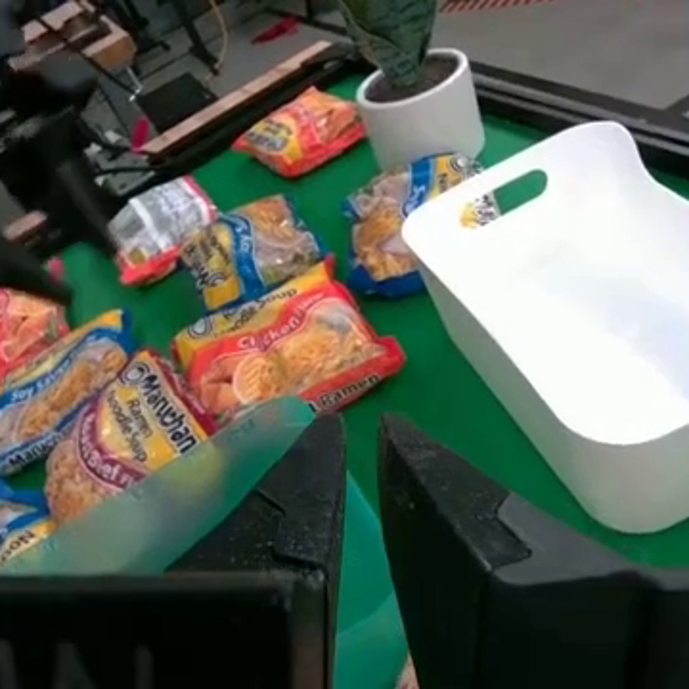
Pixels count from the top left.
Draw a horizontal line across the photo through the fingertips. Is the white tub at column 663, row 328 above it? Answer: Yes.
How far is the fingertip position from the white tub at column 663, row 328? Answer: The white tub sits 27.5 cm from the gripper's fingertips.
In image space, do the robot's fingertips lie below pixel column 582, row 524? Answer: No.
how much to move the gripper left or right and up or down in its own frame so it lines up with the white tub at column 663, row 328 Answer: The in-plane displacement from the gripper axis to the white tub at column 663, row 328 amounts to 17.4 cm to the right and 5.2 cm down.
